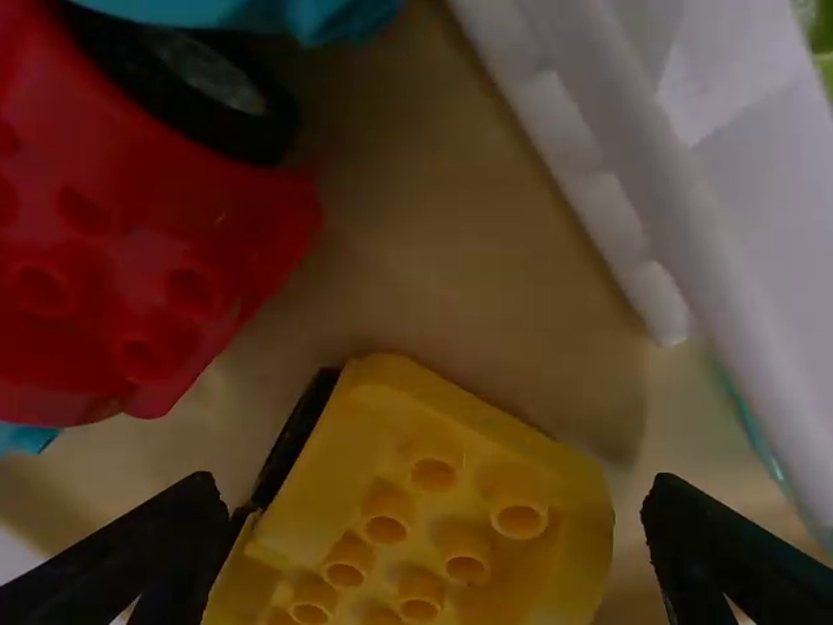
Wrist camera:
With fingertips that can travel 6 centimeters in a straight line, would the gripper manage to reach the black wheel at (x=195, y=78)?
=> Nope.
Pretend the robot grabs the yellow block at (x=423, y=508) and brings it to the black wheel. Does the gripper carry it left or right in the frame?
=> Left.
In the displayed image, does the yellow block at (x=423, y=508) lie down or up relative to the black wheel?
=> Down.
What is the depth of the yellow block at (x=423, y=508) relative to the black wheel, as seen from the camera: farther or closer?
=> Farther.
